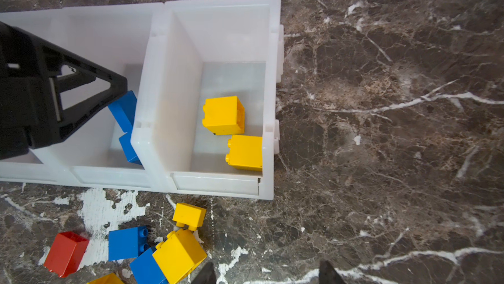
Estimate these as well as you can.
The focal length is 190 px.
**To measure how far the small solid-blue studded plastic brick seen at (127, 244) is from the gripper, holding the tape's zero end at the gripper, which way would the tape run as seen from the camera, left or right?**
Left

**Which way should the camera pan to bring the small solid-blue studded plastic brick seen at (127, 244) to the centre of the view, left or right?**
Left

